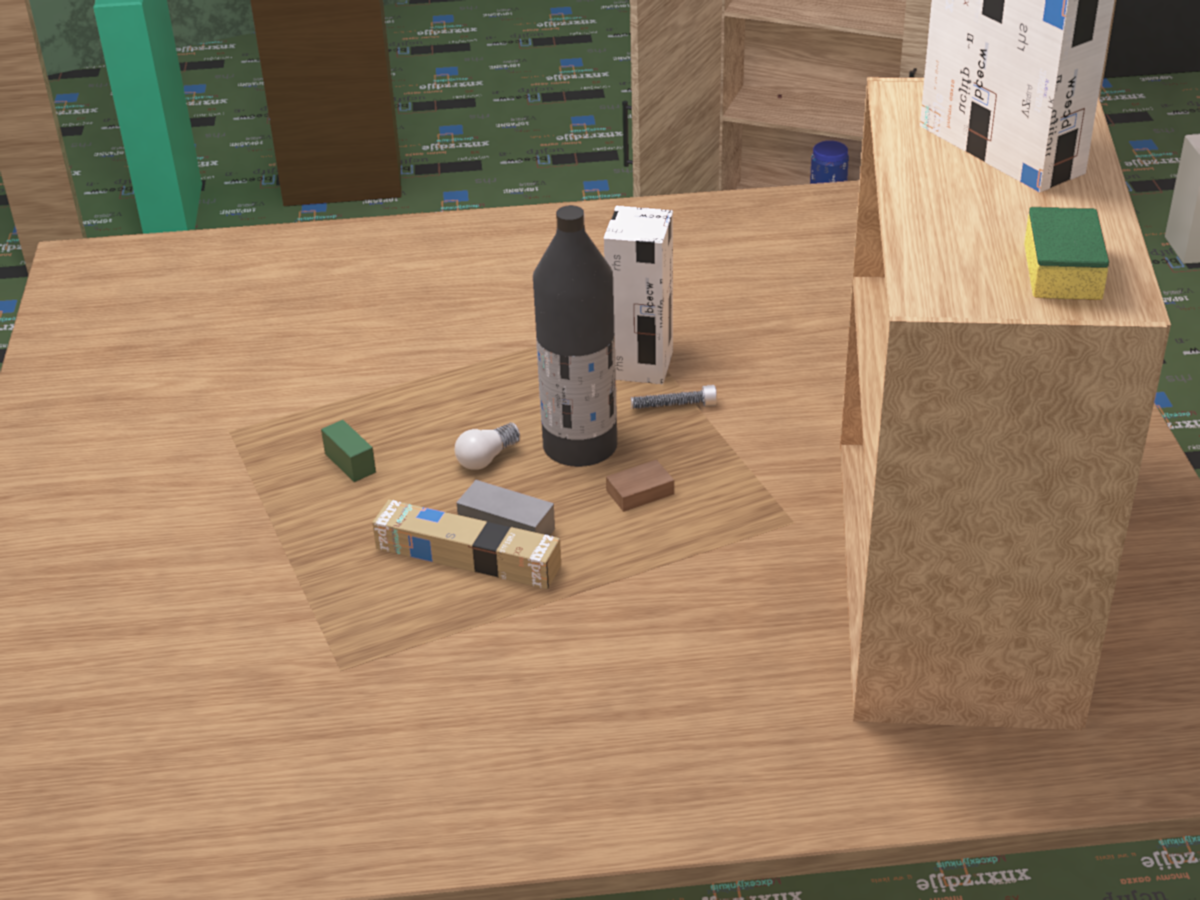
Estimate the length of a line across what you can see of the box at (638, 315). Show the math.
True span ≈ 21.4 cm
Endpoints: (638, 208), (638, 381)
Span in the image = 381 − 208 = 173 px
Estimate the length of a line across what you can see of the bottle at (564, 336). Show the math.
True span ≈ 8.6 cm
Endpoints: (536, 338), (614, 333)
Span in the image = √((614 − 536)² + (338 − 333)²) = 78 px
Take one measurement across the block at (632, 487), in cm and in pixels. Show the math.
True span ≈ 7.0 cm
Endpoints: (610, 495), (669, 476)
Span in the image = √((669 − 610)² + (495 − 476)²) = 62 px
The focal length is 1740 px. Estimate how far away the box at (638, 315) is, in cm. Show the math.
Depth = focal length × true span / span in the image = 1740 × 21.4 / 173 = 215.2 cm
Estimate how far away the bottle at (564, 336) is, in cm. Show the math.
Depth = focal length × true span / span in the image = 1740 × 8.6 / 78 = 191.8 cm
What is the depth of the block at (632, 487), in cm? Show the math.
Depth = focal length × true span / span in the image = 1740 × 7.0 / 62 = 196.5 cm
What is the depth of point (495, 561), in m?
1.838
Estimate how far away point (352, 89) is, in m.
3.703
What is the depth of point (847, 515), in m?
1.908
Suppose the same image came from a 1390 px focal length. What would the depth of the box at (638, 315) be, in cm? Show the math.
Depth = focal length × true span / span in the image = 1390 × 21.4 / 173 = 171.9 cm
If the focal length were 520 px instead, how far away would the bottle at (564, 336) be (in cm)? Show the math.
Depth = focal length × true span / span in the image = 520 × 8.6 / 78 = 57.3 cm
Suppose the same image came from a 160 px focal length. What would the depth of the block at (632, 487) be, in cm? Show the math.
Depth = focal length × true span / span in the image = 160 × 7.0 / 62 = 18.1 cm
